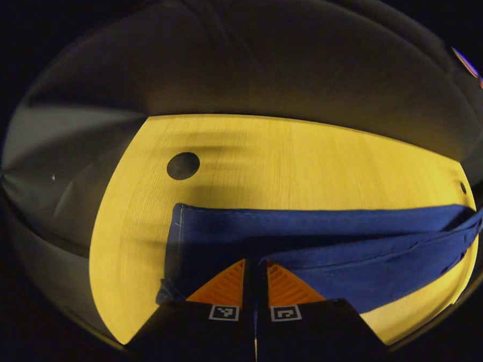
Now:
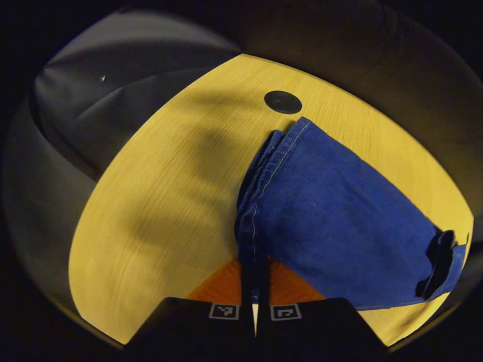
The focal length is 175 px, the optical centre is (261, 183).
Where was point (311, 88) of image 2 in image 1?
[211, 131]
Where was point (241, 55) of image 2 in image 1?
[148, 118]
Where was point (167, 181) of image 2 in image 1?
[127, 261]
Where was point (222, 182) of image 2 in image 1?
[156, 254]
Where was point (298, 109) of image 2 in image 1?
[196, 168]
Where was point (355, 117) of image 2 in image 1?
[259, 143]
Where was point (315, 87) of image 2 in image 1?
[215, 128]
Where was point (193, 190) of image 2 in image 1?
[143, 264]
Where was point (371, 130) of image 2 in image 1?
[280, 149]
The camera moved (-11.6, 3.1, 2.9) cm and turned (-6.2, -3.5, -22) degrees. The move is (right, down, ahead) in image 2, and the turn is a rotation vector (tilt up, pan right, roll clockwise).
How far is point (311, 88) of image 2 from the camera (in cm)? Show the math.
In image 1: (211, 131)
Lens distortion: too large to triangulate
Estimated depth ≈ 26.2 cm
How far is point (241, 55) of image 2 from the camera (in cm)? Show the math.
In image 1: (148, 118)
Lens distortion: too large to triangulate
Estimated depth ≈ 27.9 cm
